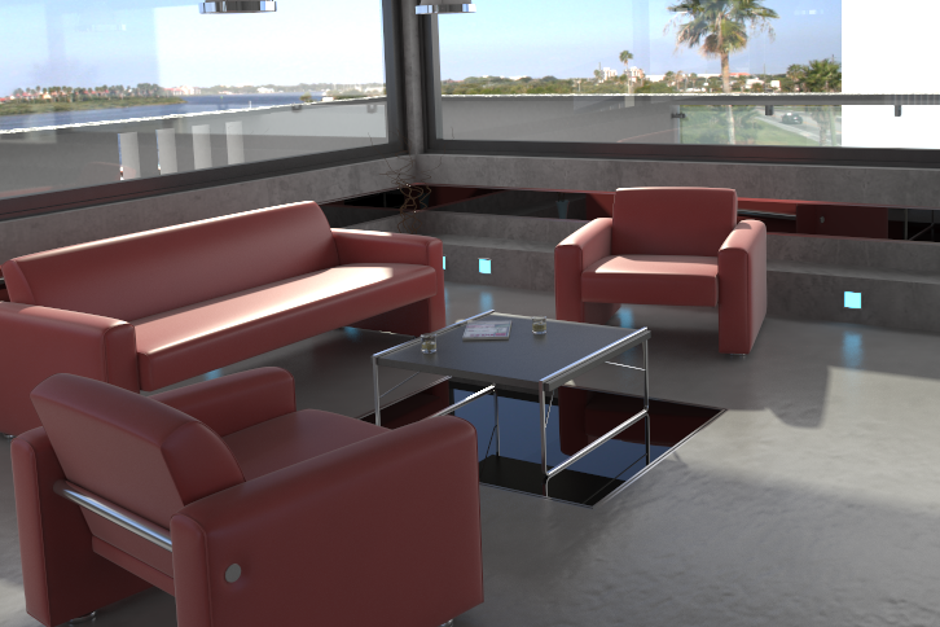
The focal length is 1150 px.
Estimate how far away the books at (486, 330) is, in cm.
585.8
